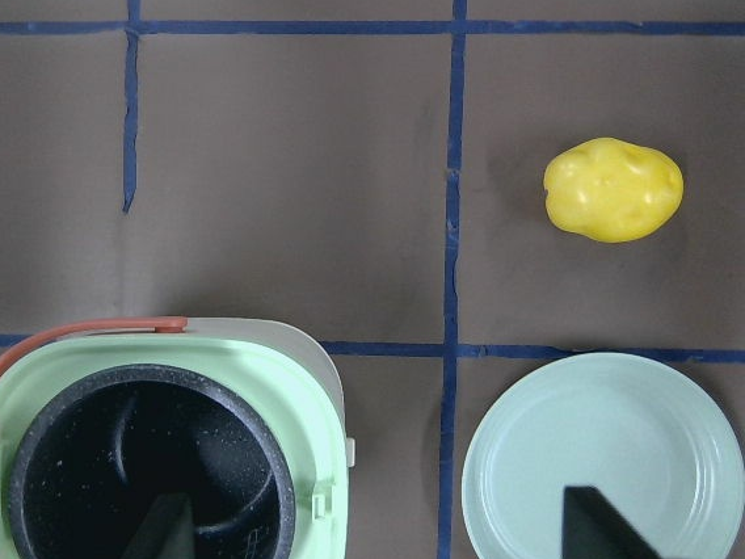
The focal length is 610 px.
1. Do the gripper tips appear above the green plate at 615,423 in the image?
no
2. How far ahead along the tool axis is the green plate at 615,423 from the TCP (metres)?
0.282
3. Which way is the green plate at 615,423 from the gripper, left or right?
right
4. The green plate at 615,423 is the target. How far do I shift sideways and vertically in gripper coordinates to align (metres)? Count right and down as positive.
(0.199, 0.073)
